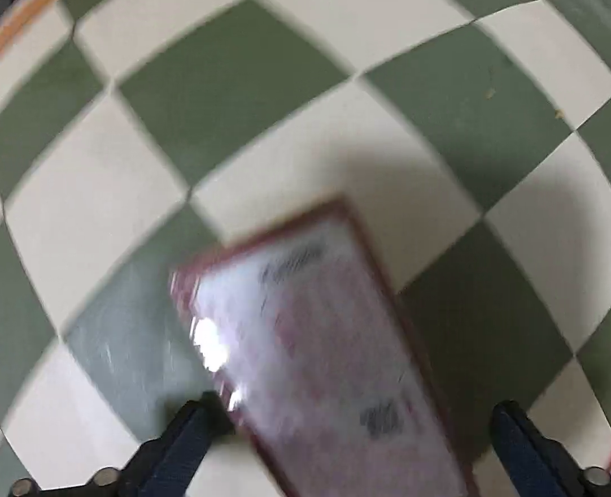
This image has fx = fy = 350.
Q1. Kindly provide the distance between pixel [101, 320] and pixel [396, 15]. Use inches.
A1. Just about 7.4 inches.

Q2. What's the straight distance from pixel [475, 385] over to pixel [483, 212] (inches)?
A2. 2.7 inches

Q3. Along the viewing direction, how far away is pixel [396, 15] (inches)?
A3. Close to 5.5 inches.

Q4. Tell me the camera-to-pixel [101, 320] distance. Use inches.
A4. It's 4.7 inches away.

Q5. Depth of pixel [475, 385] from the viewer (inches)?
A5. Somewhere near 4.4 inches.

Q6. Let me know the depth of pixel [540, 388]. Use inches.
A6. Its depth is about 4.3 inches.

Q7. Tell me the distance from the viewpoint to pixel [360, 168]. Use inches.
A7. 5.0 inches from the camera.

